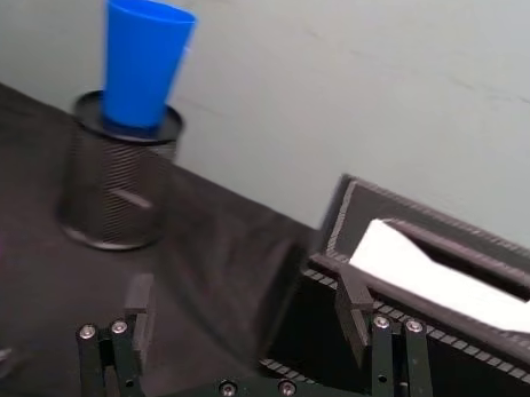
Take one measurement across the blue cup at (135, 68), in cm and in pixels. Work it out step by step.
Actual size: about 9.7 cm
Endpoints: (122, 125), (153, 0)
Apparent size = sqrt((153 - 122)^2 + (125 - 0)^2) = 129 px
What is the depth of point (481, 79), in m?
0.62
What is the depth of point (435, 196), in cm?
69.2
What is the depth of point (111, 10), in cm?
29.2
